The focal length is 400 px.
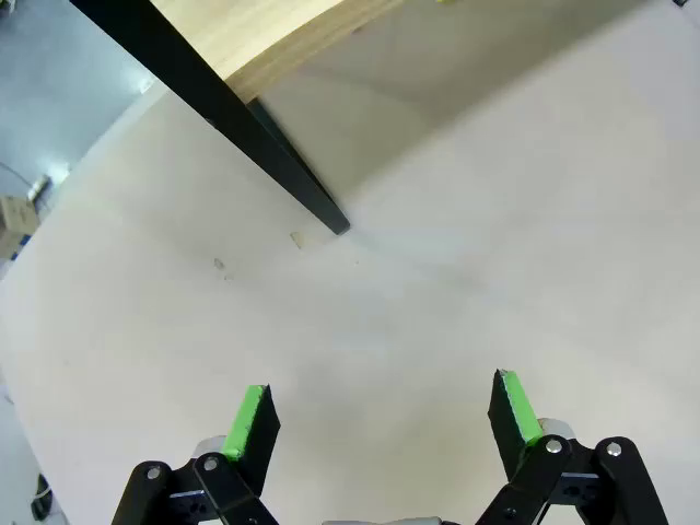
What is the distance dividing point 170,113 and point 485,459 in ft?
1.19

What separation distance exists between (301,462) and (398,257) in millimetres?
150

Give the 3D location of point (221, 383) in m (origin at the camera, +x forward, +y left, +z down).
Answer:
(0.260, 0.090, 0.080)

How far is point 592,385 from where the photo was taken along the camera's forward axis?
0.699 ft

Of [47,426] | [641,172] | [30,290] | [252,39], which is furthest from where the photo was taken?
[30,290]

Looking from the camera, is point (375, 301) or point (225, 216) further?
point (225, 216)

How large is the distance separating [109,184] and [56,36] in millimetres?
1339

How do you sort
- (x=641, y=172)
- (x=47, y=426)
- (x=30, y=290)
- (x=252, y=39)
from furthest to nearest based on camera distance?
(x=30, y=290) > (x=47, y=426) > (x=641, y=172) > (x=252, y=39)

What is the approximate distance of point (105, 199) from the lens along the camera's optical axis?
1.000 feet

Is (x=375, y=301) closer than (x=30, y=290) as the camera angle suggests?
Yes

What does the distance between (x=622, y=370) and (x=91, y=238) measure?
0.43 metres

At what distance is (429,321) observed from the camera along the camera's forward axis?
0.787 feet

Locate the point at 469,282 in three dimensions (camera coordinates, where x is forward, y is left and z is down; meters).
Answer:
(0.238, -0.074, 0.009)

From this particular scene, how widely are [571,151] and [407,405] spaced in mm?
202

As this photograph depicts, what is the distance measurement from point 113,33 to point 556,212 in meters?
0.25

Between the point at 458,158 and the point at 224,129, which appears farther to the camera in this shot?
the point at 458,158

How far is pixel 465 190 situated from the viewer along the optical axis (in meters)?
0.25

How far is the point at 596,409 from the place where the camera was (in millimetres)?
210

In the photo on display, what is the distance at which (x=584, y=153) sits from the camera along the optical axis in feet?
0.77

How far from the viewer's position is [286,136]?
0.910 ft

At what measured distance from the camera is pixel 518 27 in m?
0.26

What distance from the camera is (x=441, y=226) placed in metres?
0.25

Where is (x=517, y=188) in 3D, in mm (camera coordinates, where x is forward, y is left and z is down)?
(240, -109, -52)
